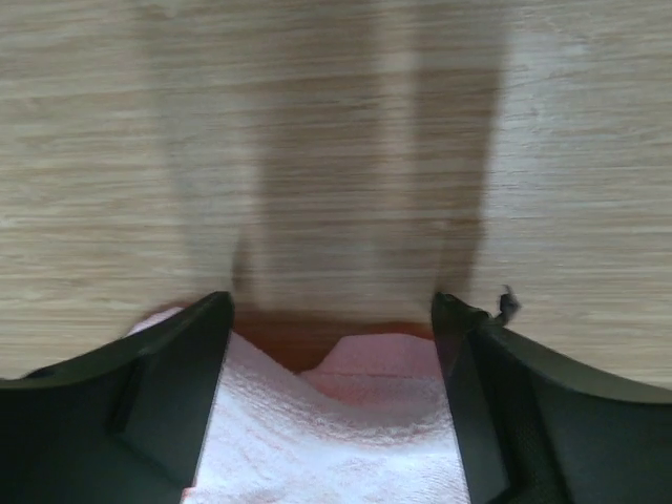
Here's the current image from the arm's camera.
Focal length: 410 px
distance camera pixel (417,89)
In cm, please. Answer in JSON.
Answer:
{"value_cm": 11.0}
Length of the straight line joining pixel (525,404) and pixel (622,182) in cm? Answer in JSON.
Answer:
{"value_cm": 7.9}
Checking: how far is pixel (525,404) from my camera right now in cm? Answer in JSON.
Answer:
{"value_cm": 8.0}
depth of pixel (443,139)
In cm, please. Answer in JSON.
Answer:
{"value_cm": 11.7}
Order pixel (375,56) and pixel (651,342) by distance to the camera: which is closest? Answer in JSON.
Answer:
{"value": "pixel (375,56)"}
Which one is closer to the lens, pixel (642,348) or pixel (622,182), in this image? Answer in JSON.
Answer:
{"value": "pixel (622,182)"}
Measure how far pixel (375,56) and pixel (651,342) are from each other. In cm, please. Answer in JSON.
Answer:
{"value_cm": 14.4}
